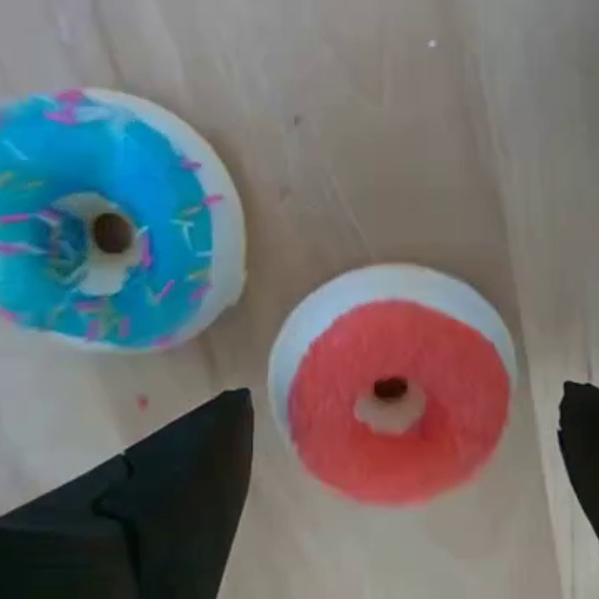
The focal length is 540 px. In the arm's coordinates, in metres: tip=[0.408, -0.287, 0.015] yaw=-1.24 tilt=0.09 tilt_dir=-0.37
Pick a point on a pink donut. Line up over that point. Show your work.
Pink donut: at (395, 405)
Going straight down, the gripper lands at: (401, 398)
Error right in the picture ≈ -0.001 m
Error up in the picture ≈ -0.001 m
Picture right, in the arm's axes = (cos(yaw), sin(yaw)) = (cos(-1.24), sin(-1.24)) = (0.325, -0.946)
Picture up, in the arm's axes = (-sin(yaw), cos(yaw)) = (0.946, 0.325)
Move = error right * picture right + error up * picture up = -0.001 * (0.325, -0.946) + (-0.001) * (0.946, 0.325) = (-0.001, 0.001) m
Target = tip + move = (0.408, -0.287) + (-0.001, 0.001) = (0.407, -0.286) m
Length of the move = sqrt((-0.001)^2 + 0.001^2) = 0.001 m
Lined up before moving (within 0.02 m)? 0.001 < 0.02, so yes
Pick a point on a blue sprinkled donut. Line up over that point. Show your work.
Blue sprinkled donut: at (102, 217)
Going straight down, the gripper lands at: (401, 398)
Error right in the picture ≈ -0.057 m
Error up in the picture ≈ 0.037 m
Picture right, in the arm's axes = (cos(yaw), sin(yaw)) = (cos(-1.24), sin(-1.24)) = (0.325, -0.946)
Picture up, in the arm's axes = (-sin(yaw), cos(yaw)) = (0.946, 0.325)
Move = error right * picture right + error up * picture up = -0.057 * (0.325, -0.946) + 0.037 * (0.946, 0.325) = (0.016, 0.066) m
Target = tip + move = (0.408, -0.287) + (0.016, 0.066) = (0.424, -0.221) m
Length of the move = sqrt(0.016^2 + 0.066^2) = 0.068 m
Lined up before moving (within 0.02 m)? 0.068 >= 0.02, so no
